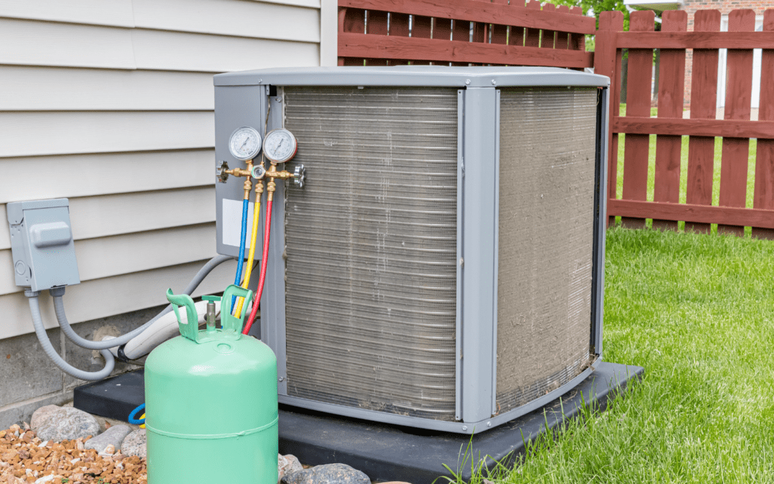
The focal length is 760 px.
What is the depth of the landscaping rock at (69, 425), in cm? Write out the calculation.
Edge pixels: (30, 420), (100, 428)
Actual size: about 21.1 cm
Apparent size = sqrt((100 - 30)^2 + (428 - 420)^2) = 70 px
Depth = focal length * actual size / apparent size = 760 * 21.1 / 70 = 229.1 cm
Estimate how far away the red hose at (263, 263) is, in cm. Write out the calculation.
Edge pixels: (272, 200), (246, 334)
Actual size: about 38.4 cm
Apparent size = sqrt((272 - 246)^2 + (334 - 200)^2) = 136 px
Depth = focal length * actual size / apparent size = 760 * 38.4 / 136 = 214.6 cm
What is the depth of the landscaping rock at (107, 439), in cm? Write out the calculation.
Edge pixels: (86, 449), (127, 425)
Actual size: about 13.9 cm
Apparent size = sqrt((127 - 86)^2 + (449 - 425)^2) = 48 px
Depth = focal length * actual size / apparent size = 760 * 13.9 / 48 = 220.1 cm
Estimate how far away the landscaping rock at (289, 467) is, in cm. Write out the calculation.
Edge pixels: (279, 453), (279, 483)
Actual size: about 8.0 cm
Apparent size = 483 - 453 = 30 px
Depth = focal length * actual size / apparent size = 760 * 8.0 / 30 = 202.7 cm
